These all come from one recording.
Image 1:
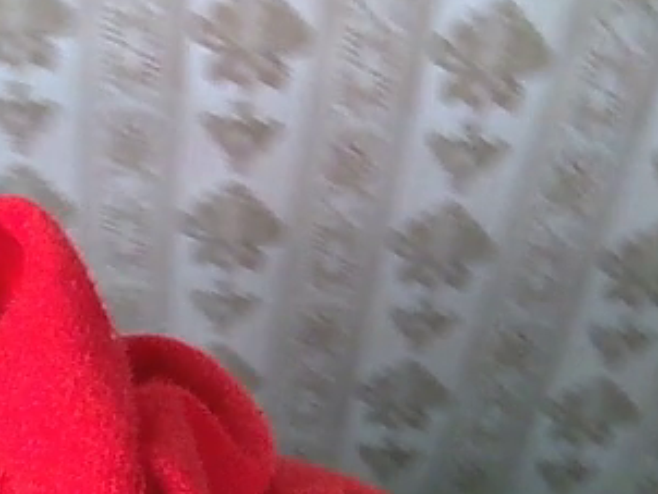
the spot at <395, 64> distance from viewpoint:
514 mm
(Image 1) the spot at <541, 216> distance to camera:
580 mm
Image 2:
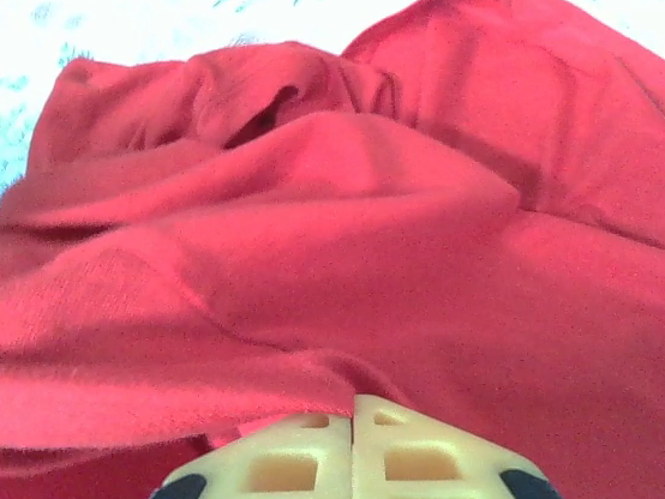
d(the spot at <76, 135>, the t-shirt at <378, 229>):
235 mm
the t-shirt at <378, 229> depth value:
139 mm
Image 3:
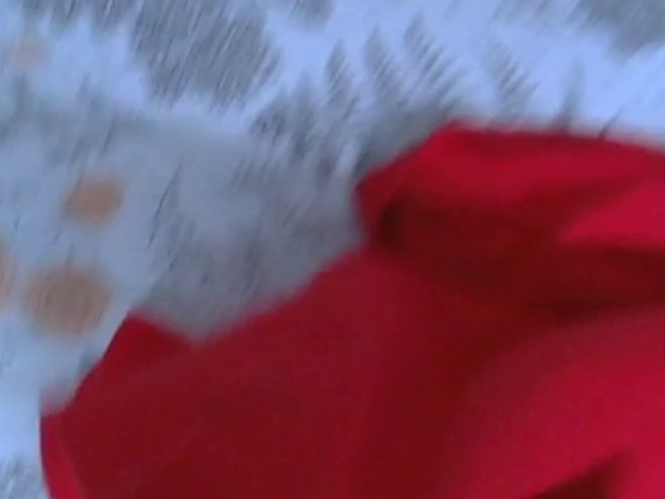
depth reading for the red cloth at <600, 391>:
249 mm
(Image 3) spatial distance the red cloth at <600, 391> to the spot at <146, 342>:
154 mm
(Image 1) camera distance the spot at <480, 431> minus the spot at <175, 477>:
610 mm
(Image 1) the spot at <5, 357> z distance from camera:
76 mm
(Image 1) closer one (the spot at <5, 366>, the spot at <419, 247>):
the spot at <5, 366>
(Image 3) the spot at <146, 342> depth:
269 mm
